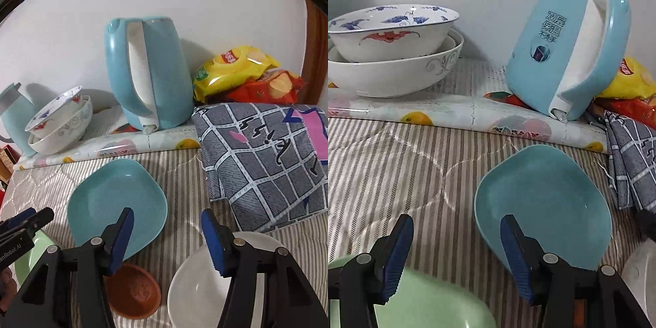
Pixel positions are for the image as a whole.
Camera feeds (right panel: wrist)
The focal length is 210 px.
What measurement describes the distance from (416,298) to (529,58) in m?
0.291

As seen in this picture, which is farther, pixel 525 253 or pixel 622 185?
pixel 622 185

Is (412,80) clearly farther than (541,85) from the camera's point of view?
No

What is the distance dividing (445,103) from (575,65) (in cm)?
16.2

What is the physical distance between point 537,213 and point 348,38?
26.6 cm

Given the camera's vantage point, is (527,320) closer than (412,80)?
Yes

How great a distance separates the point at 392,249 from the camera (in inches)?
2.99

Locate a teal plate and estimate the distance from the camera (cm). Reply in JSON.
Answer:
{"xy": [546, 202], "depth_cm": 21.4}

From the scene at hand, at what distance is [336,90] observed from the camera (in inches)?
7.95

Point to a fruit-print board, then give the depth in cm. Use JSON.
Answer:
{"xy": [393, 109], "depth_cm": 20.4}

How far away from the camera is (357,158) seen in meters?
0.182

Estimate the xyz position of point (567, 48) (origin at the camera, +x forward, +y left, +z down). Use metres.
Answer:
(0.208, -0.097, -0.137)

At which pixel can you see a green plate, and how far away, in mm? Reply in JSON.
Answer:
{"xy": [426, 319], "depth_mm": 116}

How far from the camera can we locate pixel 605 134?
0.911ft

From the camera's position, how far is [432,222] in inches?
6.82

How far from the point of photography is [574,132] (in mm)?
259

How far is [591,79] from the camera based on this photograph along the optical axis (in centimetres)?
18.1

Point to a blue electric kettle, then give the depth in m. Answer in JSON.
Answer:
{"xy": [566, 46], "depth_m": 0.207}

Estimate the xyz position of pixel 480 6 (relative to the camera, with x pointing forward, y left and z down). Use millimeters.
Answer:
(271, 7, -265)

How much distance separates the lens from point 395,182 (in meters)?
0.183

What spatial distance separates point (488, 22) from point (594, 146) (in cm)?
26.6

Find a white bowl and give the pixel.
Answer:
(653, 286)
